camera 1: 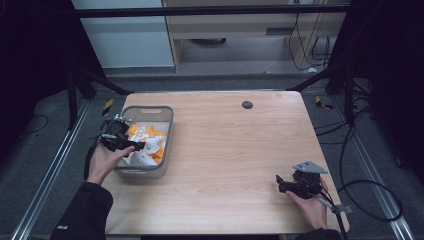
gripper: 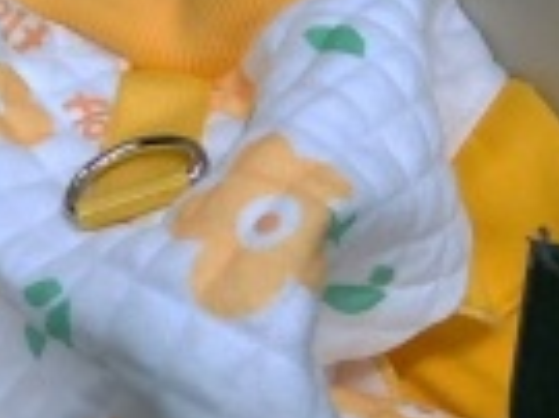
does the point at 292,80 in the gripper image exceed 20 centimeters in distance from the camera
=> no
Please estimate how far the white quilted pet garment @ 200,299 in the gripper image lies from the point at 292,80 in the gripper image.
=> The distance separating the white quilted pet garment @ 200,299 in the gripper image and the point at 292,80 in the gripper image is roughly 4.7 centimeters.
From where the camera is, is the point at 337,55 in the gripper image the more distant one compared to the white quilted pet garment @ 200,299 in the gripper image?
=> yes
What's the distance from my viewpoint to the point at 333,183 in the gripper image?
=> The range from the camera to the point at 333,183 in the gripper image is 13.3 centimeters.
